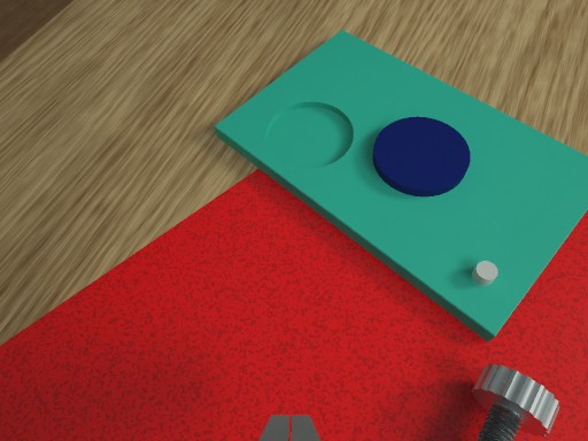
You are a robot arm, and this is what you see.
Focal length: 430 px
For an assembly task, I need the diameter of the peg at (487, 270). Approximately 0.9 cm.
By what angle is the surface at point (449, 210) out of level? Approximately 0 degrees.
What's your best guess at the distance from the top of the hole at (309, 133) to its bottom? Approximately 0.5 cm.
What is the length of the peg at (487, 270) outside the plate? Approximately 0.7 cm.
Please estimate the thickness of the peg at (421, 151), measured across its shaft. Approximately 5.1 cm.
